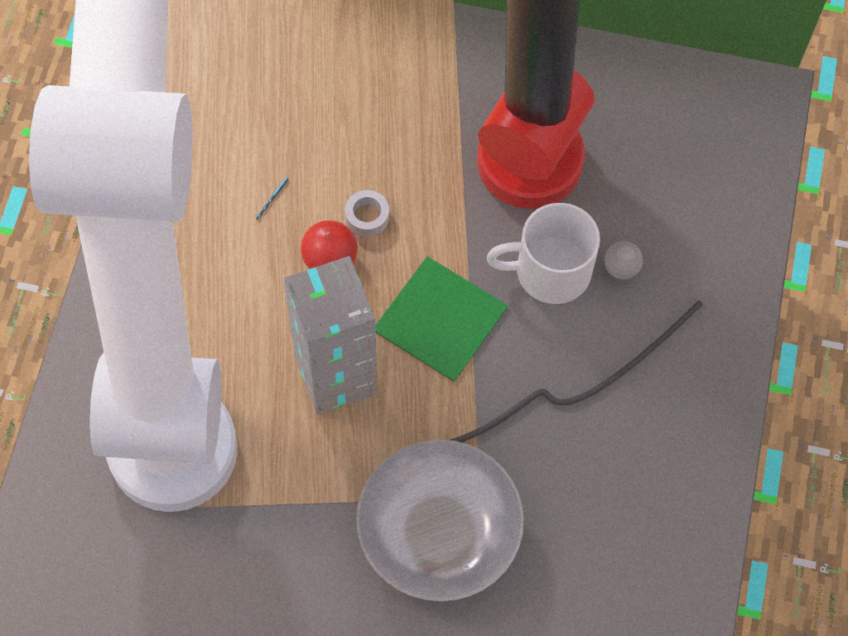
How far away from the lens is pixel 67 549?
5.700 ft

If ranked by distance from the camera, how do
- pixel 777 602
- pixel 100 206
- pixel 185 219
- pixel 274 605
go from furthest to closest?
1. pixel 777 602
2. pixel 185 219
3. pixel 274 605
4. pixel 100 206

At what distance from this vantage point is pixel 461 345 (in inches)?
72.08

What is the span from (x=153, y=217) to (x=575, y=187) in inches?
27.18

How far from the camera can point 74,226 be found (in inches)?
111.86

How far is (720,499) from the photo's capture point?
1771 mm

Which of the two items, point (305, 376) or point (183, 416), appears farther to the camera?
point (305, 376)

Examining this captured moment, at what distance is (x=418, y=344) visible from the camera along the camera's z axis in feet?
6.005

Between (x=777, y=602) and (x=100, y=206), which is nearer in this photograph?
(x=100, y=206)

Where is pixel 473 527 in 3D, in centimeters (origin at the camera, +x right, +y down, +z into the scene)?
(5.2, 22.0, 174.9)

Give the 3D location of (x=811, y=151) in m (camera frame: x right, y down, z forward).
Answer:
(0.682, -0.293, 2.924)

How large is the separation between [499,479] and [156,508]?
1.184 ft

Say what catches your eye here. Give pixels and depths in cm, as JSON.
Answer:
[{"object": "mug", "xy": [553, 252], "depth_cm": 187.9}]

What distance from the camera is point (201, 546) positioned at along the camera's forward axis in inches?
68.55

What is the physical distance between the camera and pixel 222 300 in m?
1.853

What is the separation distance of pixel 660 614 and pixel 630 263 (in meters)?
0.385

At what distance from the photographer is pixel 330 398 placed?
177.1cm

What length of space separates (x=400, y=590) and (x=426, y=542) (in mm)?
76
